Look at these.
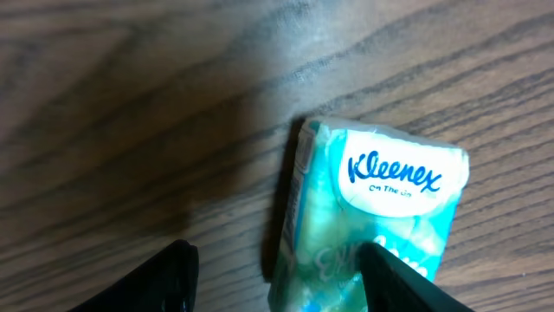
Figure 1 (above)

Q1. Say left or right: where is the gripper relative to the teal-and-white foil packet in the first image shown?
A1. left

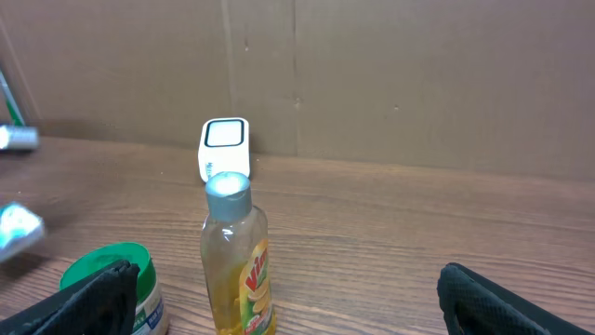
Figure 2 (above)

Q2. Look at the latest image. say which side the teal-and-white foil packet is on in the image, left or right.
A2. left

